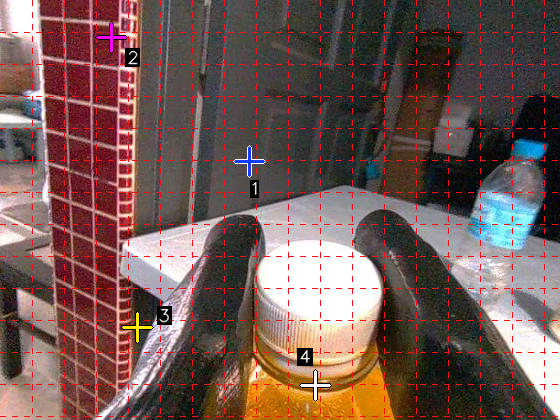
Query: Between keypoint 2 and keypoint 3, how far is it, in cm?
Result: 43.2
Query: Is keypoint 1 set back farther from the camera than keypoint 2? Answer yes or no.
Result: Yes
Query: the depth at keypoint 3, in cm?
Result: 57.9
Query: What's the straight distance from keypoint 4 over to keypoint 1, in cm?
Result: 61.2
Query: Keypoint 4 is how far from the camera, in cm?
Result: 6.9
